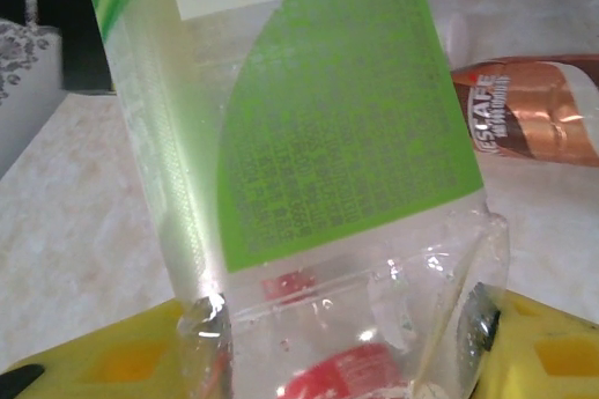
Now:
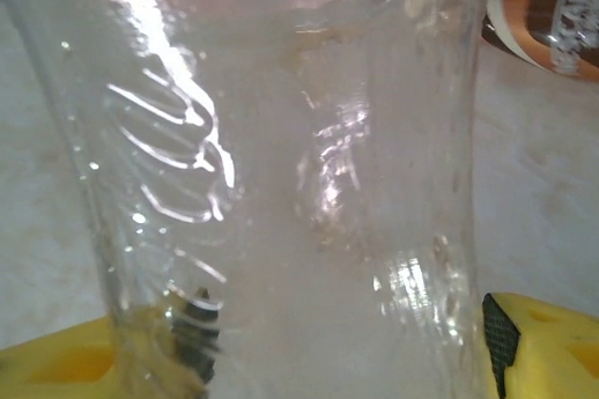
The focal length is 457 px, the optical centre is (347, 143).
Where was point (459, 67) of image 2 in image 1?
hidden
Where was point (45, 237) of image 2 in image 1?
hidden
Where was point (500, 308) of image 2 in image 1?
on the gripper
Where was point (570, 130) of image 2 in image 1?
[510, 202]
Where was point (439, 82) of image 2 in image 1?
hidden
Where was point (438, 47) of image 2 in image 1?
hidden
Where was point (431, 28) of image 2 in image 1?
hidden
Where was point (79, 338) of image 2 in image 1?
on the gripper
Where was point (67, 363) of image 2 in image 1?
on the gripper
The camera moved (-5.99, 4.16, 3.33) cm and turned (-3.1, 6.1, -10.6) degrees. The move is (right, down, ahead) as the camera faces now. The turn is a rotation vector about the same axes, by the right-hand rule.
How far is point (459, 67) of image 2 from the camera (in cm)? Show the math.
In image 1: hidden, so can't triangulate
Depth ≈ 27.6 cm
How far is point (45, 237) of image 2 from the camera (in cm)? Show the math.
In image 1: hidden, so can't triangulate
Depth ≈ 30.5 cm
